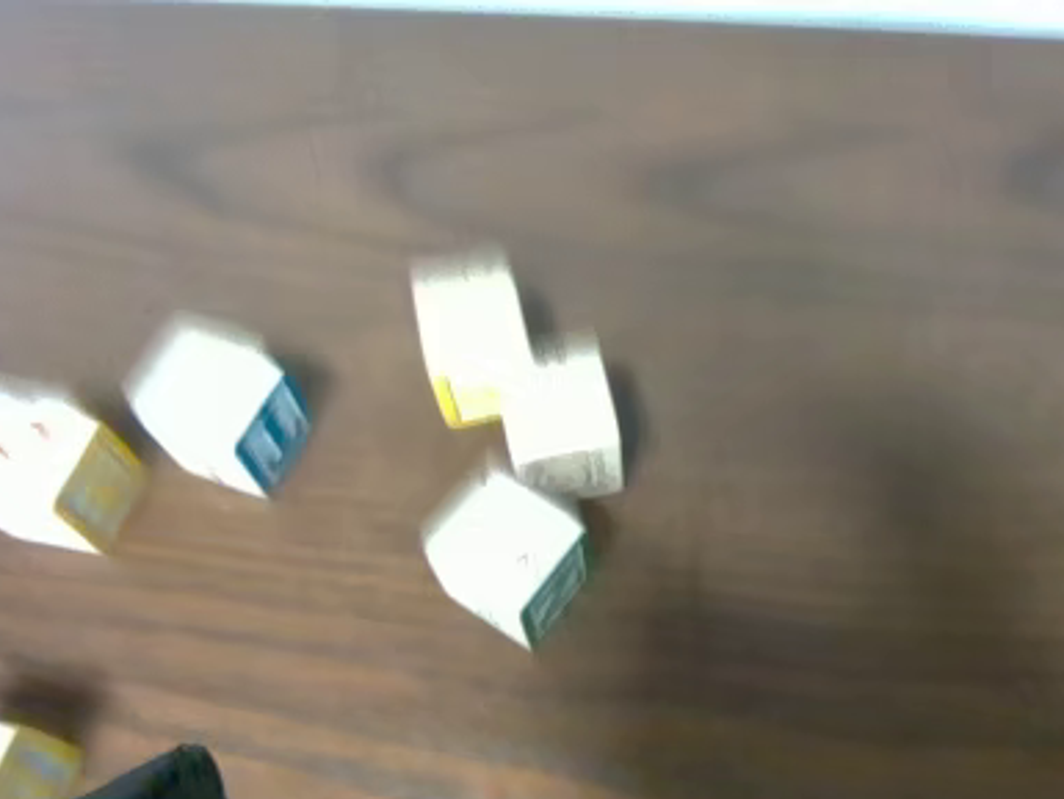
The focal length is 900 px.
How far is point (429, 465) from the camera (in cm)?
27.5
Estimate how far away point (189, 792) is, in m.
0.089
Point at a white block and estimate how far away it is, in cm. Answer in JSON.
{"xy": [222, 410], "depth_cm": 24.9}
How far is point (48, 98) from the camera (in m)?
0.353
